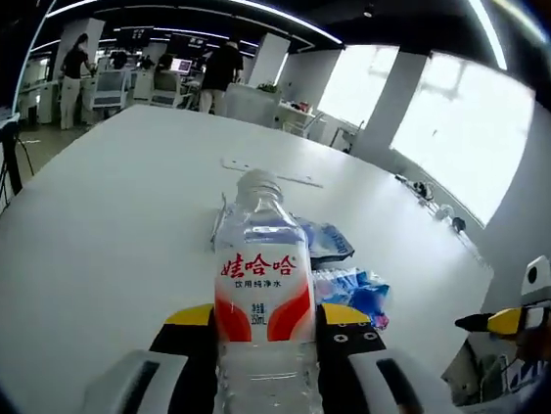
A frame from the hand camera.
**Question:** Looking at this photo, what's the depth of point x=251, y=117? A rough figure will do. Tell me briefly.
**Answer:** About 1.6 m from the camera.

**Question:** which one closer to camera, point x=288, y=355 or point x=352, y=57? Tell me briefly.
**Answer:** Point x=288, y=355 is nearer.

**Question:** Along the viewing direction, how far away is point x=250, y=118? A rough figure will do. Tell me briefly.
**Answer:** That's 1.6 m.

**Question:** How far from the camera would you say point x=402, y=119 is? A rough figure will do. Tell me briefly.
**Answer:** That's 2.3 m.

